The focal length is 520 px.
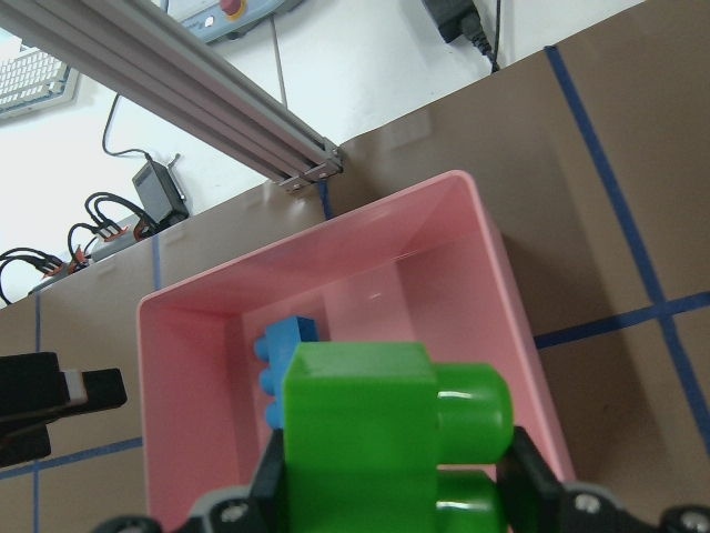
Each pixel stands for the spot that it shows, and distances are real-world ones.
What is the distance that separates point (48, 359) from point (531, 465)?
8.61 inches

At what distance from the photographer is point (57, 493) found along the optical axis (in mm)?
624

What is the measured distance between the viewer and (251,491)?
11.8cm

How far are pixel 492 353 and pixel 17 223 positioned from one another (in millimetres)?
914

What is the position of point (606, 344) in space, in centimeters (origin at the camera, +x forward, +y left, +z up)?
(36.9, -17.8, -5.6)

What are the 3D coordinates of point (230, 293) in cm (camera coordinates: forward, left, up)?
(47.9, 11.8, -2.5)

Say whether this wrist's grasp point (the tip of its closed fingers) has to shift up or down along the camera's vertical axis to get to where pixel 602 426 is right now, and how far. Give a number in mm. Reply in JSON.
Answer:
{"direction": "down", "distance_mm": 54}

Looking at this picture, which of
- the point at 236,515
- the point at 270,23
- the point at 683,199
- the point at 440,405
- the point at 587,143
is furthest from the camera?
the point at 270,23

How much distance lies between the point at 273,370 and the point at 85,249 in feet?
1.530

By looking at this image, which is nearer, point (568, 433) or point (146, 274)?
point (568, 433)

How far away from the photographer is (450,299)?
1.408ft

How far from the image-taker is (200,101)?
381 millimetres

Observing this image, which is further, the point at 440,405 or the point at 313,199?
the point at 313,199

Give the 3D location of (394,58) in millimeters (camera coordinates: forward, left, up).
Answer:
(604, -43, 244)

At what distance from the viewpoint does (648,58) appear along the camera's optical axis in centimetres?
39.5

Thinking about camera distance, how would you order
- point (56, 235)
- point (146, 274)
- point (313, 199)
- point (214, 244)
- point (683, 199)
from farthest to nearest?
point (56, 235)
point (146, 274)
point (214, 244)
point (313, 199)
point (683, 199)

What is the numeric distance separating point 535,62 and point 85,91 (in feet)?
2.668

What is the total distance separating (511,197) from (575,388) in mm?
157

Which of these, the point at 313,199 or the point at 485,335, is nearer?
the point at 485,335

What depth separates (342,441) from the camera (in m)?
0.125

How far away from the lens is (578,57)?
421 mm

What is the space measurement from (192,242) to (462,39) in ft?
1.241

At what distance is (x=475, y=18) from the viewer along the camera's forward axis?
0.548m

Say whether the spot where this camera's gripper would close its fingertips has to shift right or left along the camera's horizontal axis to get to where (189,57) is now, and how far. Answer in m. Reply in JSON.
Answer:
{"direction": "left", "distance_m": 0.125}

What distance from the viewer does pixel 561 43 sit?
430mm

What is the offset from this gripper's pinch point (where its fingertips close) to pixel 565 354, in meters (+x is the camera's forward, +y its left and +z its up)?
(0.221, -0.142, -0.007)

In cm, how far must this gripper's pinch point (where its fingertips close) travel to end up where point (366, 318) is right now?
30.4
